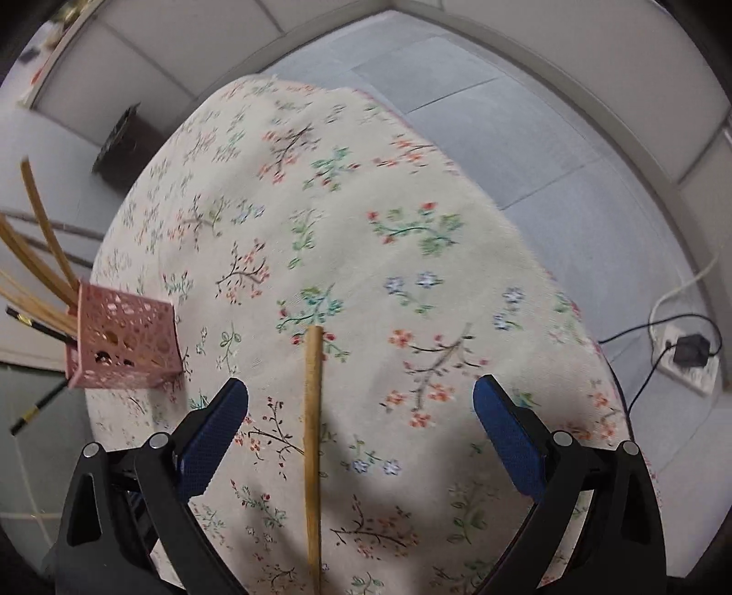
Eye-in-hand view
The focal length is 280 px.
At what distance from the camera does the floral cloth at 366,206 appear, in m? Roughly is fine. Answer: Maybe 0.17 m.
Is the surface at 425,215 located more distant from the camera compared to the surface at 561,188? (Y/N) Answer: N
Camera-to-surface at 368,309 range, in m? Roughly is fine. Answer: Somewhere near 0.16 m.
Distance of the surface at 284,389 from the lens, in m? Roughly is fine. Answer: Roughly 0.17 m.
